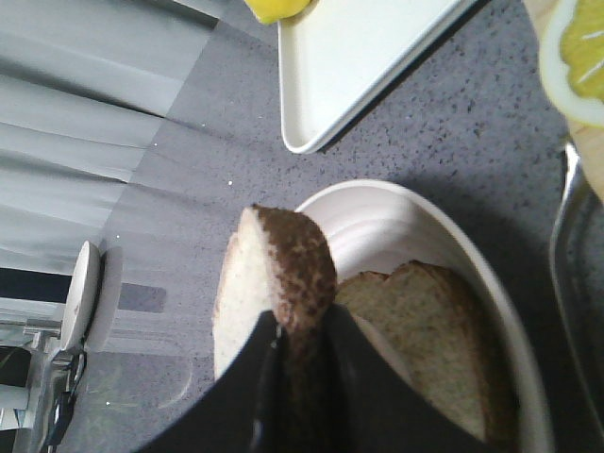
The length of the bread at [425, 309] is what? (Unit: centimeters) 6.5 centimeters
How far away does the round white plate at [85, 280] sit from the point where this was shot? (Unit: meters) 0.892 meters
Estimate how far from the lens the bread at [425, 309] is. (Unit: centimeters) 16.1 centimeters
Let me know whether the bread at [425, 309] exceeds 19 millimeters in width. yep
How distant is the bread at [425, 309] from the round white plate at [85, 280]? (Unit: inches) 34.0 inches
